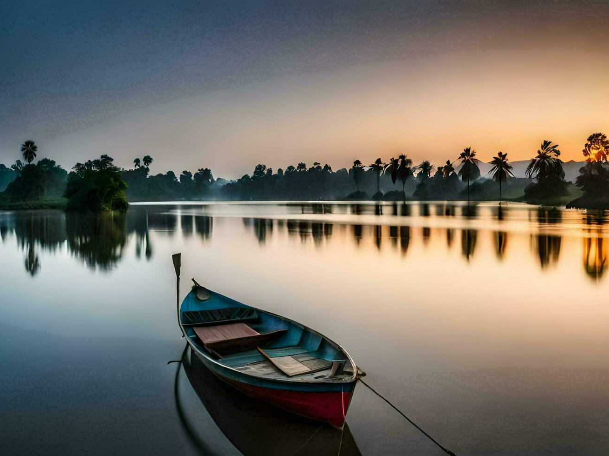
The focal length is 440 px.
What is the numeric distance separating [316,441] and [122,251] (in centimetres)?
2860

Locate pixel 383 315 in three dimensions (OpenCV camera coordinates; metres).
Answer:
(2.77, 3.07, 15.58)

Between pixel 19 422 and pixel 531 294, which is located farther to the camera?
pixel 531 294

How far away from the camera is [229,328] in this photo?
1079 cm

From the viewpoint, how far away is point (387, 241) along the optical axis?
37.0 meters

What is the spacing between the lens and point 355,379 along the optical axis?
6.80m

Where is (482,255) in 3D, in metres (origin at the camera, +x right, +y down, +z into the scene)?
(11.58, 1.82, 28.99)

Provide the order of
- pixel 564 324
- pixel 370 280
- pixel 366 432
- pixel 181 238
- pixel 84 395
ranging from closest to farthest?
pixel 366 432, pixel 84 395, pixel 564 324, pixel 370 280, pixel 181 238

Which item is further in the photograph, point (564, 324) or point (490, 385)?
point (564, 324)

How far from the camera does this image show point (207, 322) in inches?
447

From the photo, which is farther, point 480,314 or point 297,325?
point 480,314

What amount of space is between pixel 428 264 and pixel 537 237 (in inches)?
701

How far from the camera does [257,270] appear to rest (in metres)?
25.2

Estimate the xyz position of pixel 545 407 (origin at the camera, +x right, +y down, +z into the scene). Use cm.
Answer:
(461, 343, 852)

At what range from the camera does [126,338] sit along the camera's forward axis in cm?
1316

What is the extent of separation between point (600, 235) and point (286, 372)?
1541 inches

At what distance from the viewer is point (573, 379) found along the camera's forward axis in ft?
32.6

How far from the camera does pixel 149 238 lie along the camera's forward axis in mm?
42134

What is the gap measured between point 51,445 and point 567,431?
28.6ft

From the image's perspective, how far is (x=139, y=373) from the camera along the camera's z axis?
10452mm

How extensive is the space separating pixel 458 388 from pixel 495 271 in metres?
15.8

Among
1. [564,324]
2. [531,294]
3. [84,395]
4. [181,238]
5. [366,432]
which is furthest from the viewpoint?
[181,238]

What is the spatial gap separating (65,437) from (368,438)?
5207 mm
